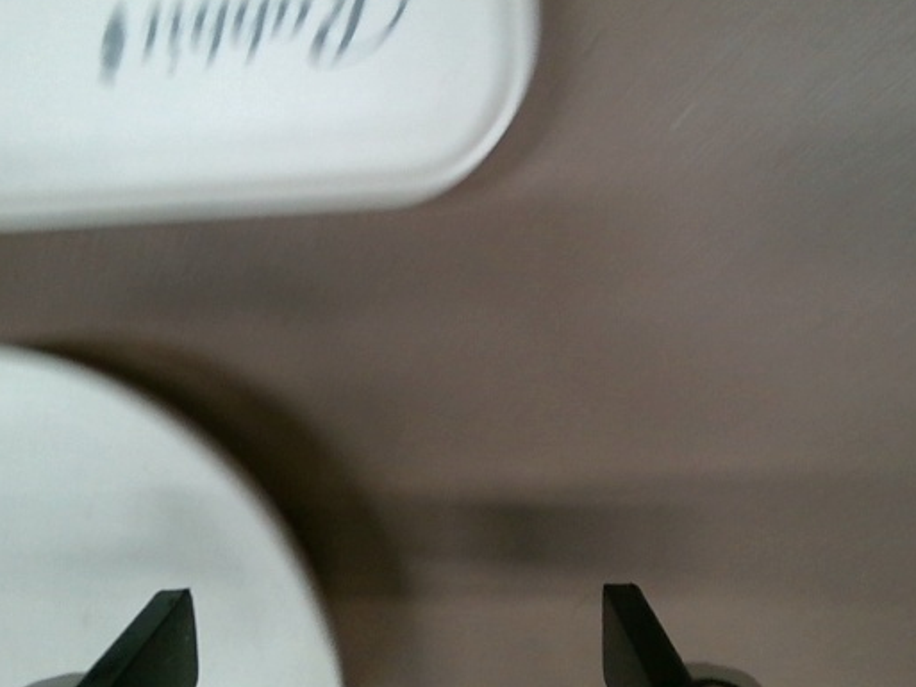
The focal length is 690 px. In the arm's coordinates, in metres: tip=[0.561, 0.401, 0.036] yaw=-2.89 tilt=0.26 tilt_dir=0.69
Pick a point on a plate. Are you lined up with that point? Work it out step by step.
Plate: at (47, 561)
Spot straight below the gripper: (436, 526)
Error right in the picture ≈ -0.135 m
Error up in the picture ≈ -0.026 m
Picture right, in the arm's axes = (cos(yaw), sin(yaw)) = (cos(-2.89), sin(-2.89)) = (-0.969, -0.249)
Picture up, in the arm's axes = (-sin(yaw), cos(yaw)) = (0.249, -0.969)
Move = error right * picture right + error up * picture up = -0.135 * (-0.969, -0.249) + (-0.026) * (0.249, -0.969) = (0.124, 0.059) m
Target = tip + move = (0.561, 0.401) + (0.124, 0.059) = (0.685, 0.460) m
Distance to move = sqrt(0.124^2 + 0.059^2) = 0.137 m
Lined up (within 0.02 m)? 0.137 >= 0.02, so no
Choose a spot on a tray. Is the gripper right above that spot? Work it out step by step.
Tray: at (191, 79)
Spot straight below the gripper: (436, 526)
Error right in the picture ≈ -0.062 m
Error up in the picture ≈ 0.123 m
Picture right, in the arm's axes = (cos(yaw), sin(yaw)) = (cos(-2.89), sin(-2.89)) = (-0.969, -0.249)
Picture up, in the arm's axes = (-sin(yaw), cos(yaw)) = (0.249, -0.969)
Move = error right * picture right + error up * picture up = -0.062 * (-0.969, -0.249) + 0.123 * (0.249, -0.969) = (0.091, -0.104) m
Target = tip + move = (0.561, 0.401) + (0.091, -0.104) = (0.652, 0.297) m
Distance to move = sqrt(0.091^2 + (-0.104)^2) = 0.138 m
Lined up (within 0.02 m)? 0.138 >= 0.02, so no
